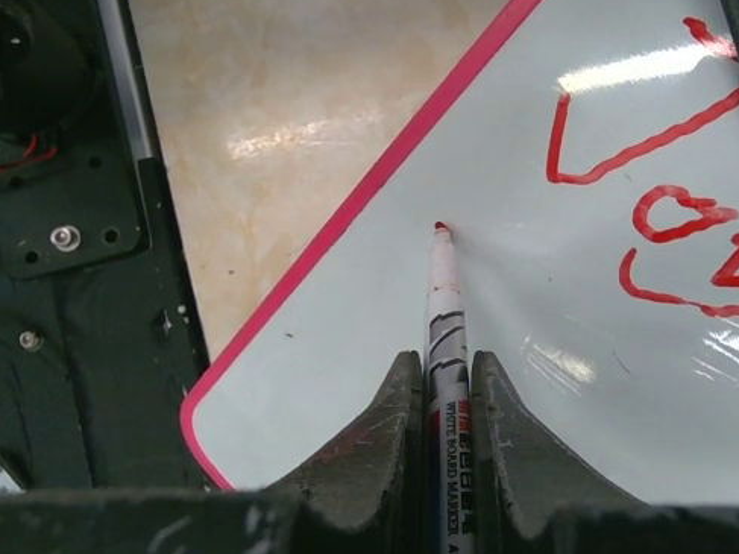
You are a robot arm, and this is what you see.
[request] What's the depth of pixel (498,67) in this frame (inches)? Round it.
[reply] 6
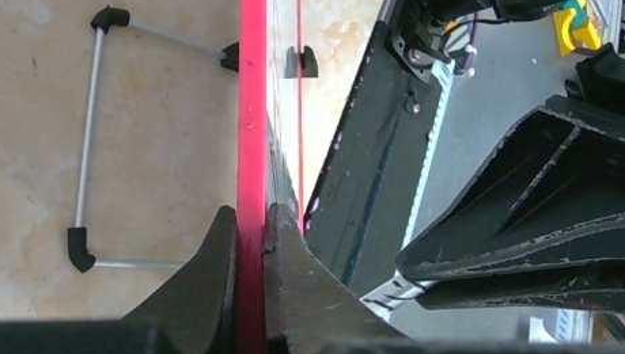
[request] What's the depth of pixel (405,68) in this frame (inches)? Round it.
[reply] 23
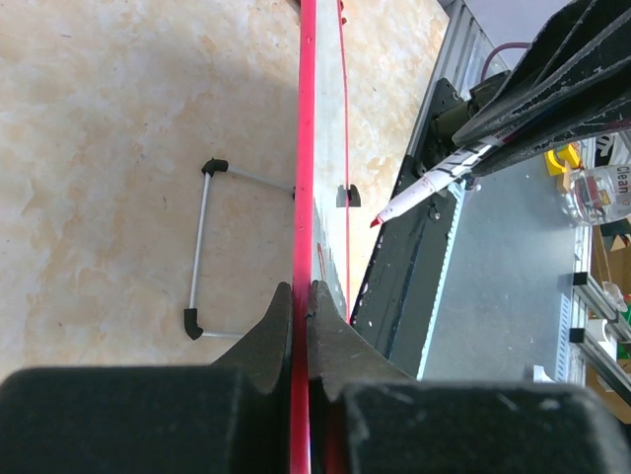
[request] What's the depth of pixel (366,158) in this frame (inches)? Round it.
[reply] 21
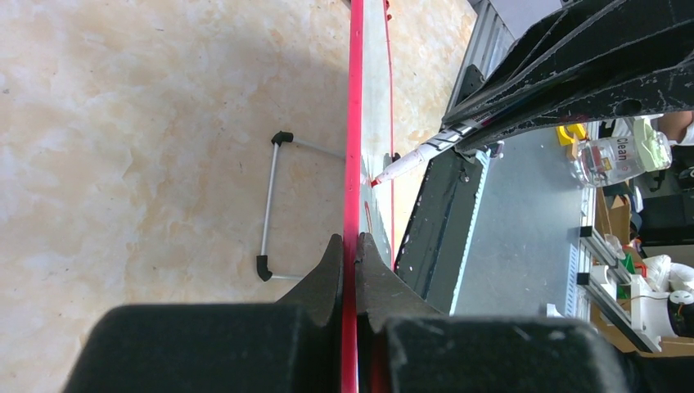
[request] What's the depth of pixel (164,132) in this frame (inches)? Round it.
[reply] 12
